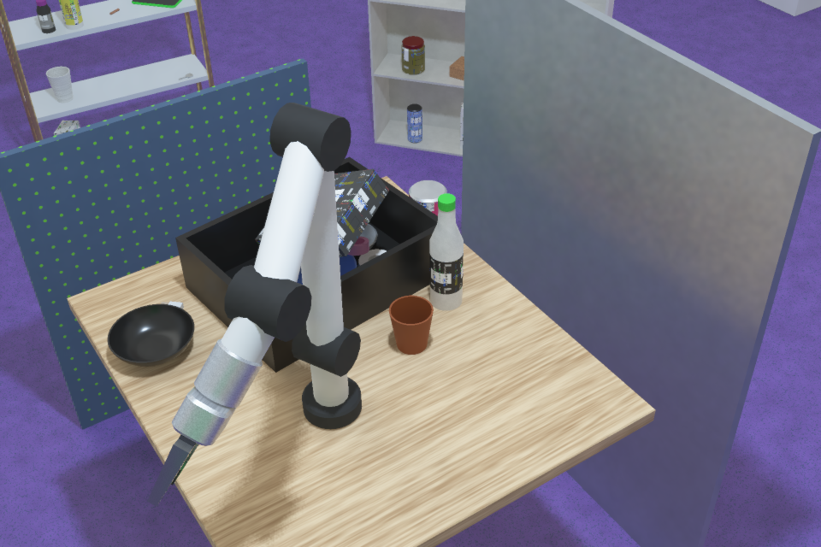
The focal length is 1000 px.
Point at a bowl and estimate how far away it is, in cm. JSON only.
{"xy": [150, 335], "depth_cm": 179.0}
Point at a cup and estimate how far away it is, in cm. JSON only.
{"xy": [411, 314], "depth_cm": 176.2}
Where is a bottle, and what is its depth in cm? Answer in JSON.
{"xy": [446, 257], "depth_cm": 175.2}
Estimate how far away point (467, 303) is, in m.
1.85
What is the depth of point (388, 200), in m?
1.94
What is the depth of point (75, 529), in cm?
232.3
